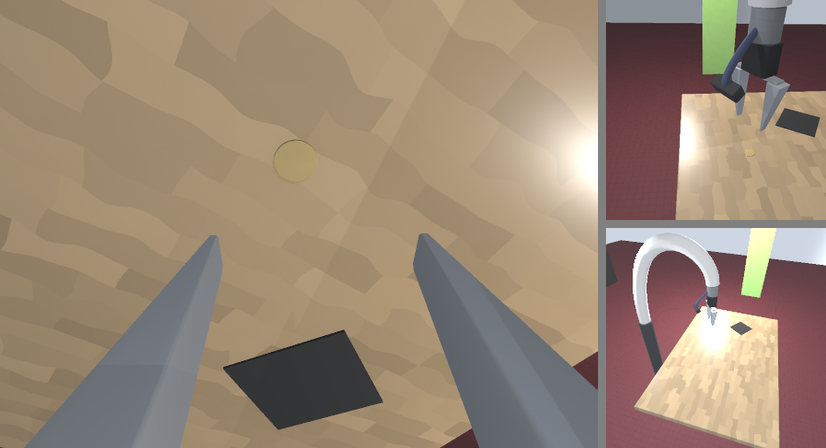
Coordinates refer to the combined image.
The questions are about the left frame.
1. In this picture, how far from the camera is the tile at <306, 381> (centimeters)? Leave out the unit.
31.7
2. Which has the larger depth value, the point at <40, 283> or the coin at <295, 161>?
point at <40, 283>
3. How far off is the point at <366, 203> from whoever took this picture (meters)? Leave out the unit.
0.223
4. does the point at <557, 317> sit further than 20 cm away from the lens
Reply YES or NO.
YES
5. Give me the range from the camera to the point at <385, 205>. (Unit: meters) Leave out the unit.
0.224
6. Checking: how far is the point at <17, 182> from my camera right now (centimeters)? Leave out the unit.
20.9
